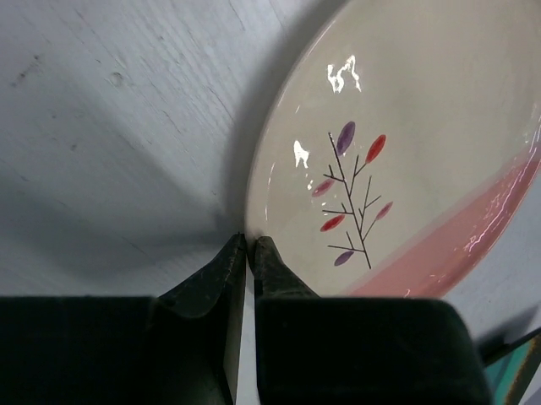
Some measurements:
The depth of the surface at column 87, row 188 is 11 centimeters.
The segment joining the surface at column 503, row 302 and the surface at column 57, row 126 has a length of 41 centimeters.
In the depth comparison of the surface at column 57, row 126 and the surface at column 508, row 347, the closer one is the surface at column 57, row 126.
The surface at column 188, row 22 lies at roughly 10 centimeters from the camera.
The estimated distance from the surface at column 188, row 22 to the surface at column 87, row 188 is 6 centimeters.
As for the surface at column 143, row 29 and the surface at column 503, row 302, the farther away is the surface at column 503, row 302.
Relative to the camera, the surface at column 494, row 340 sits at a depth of 38 centimeters.
